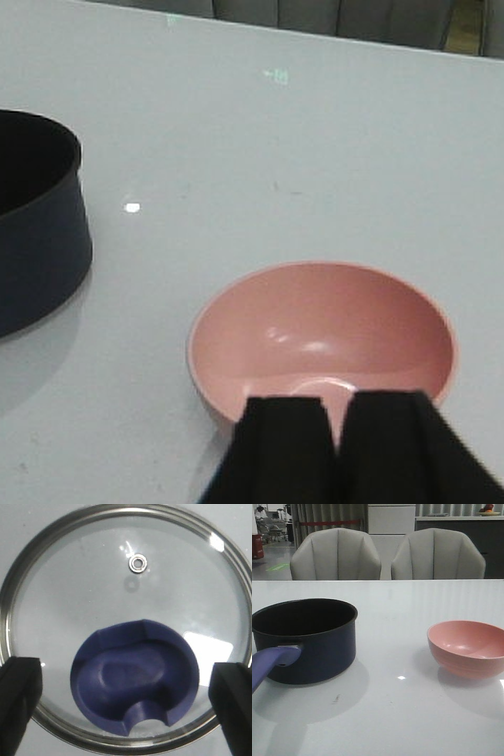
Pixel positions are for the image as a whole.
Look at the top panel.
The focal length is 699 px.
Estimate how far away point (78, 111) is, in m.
0.710
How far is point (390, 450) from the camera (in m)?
0.098
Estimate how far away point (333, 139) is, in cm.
66.0
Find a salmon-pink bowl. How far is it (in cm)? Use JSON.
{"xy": [324, 335], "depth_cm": 40.8}
